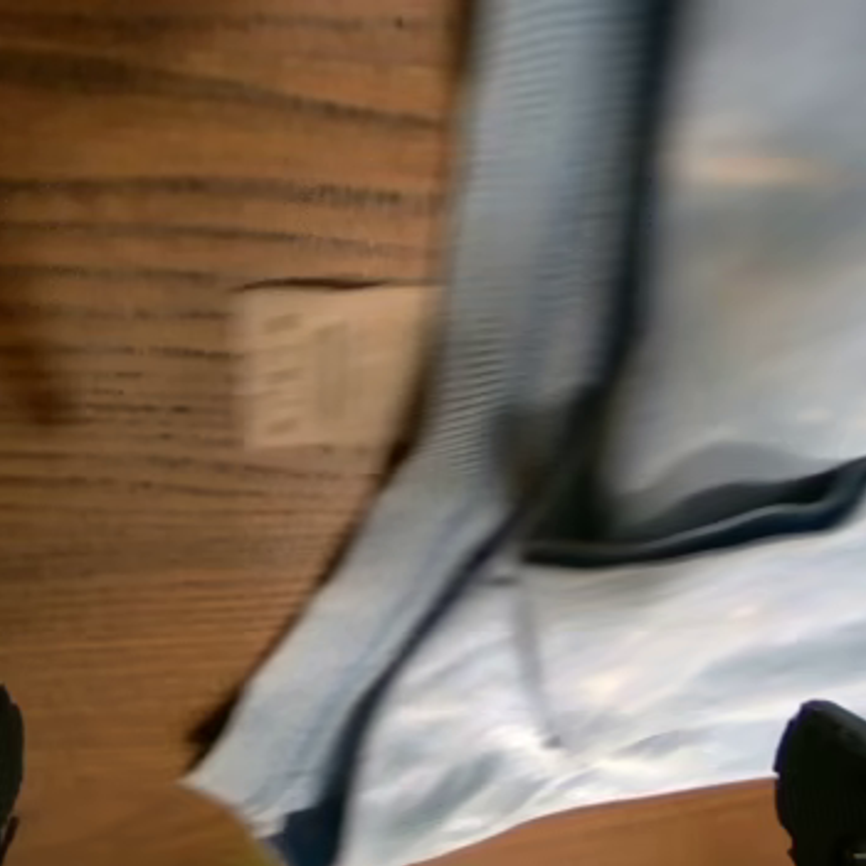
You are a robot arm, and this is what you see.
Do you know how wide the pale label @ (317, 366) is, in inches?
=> 1.0
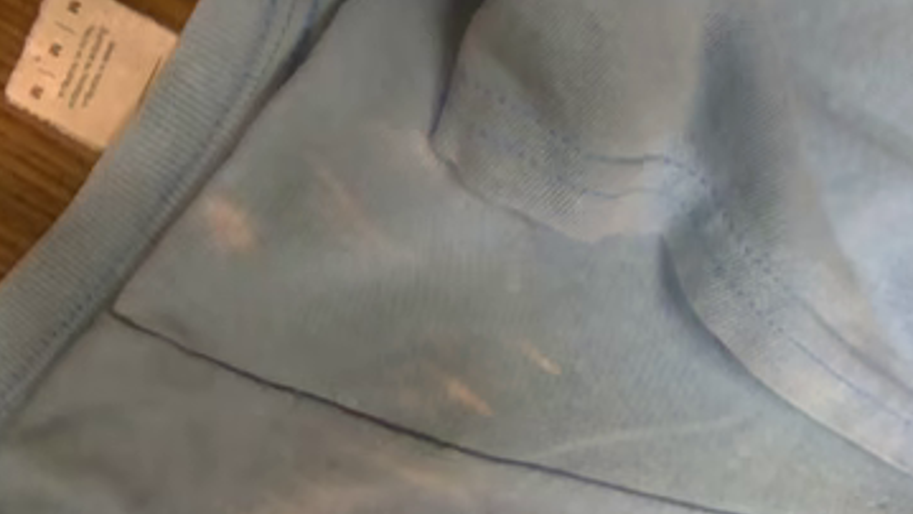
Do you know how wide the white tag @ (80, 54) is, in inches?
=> 0.9
